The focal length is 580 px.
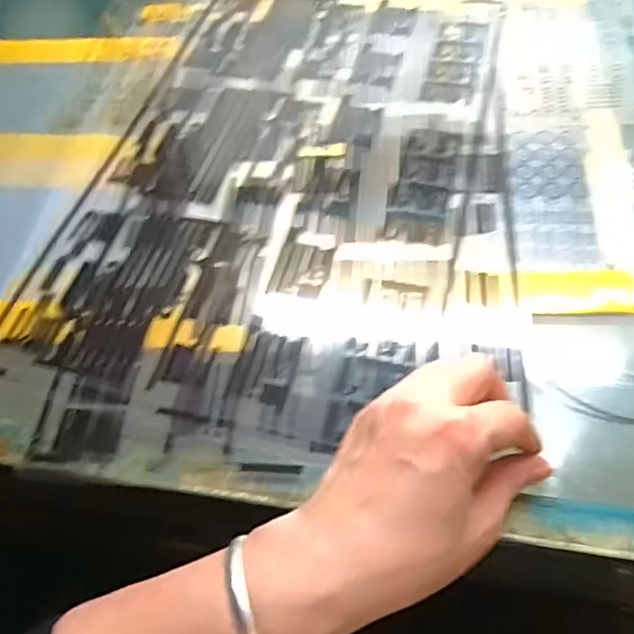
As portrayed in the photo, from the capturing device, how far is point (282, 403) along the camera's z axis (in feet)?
1.058

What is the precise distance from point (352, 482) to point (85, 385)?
184mm

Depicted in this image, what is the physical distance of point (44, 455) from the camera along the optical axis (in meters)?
0.333

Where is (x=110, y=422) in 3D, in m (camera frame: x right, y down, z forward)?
(-0.113, 0.057, 0.334)

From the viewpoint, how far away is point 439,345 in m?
0.324

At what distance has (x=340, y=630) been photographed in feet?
0.729

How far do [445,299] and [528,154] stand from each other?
0.135 m

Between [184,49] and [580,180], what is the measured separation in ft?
1.147

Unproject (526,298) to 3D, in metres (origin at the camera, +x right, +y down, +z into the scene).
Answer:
(0.123, -0.011, 0.328)

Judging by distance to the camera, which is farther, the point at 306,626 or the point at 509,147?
the point at 509,147

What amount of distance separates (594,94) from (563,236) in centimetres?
14.2

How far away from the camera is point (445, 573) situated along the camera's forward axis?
22.9 cm

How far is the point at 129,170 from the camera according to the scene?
0.433 meters

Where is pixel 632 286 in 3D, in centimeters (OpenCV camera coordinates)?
(18.5, -1.8, 32.4)

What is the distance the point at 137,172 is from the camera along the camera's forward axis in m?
0.430

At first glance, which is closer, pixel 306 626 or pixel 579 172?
pixel 306 626

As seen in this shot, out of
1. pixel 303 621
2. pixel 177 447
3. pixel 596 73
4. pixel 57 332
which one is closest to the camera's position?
pixel 303 621

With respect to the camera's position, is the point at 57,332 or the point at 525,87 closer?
the point at 57,332

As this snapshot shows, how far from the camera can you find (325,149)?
1.358 ft

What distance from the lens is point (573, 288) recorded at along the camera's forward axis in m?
0.329

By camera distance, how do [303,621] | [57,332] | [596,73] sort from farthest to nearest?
[596,73] → [57,332] → [303,621]

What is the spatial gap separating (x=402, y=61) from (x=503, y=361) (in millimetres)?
272

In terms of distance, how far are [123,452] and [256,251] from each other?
0.462 feet
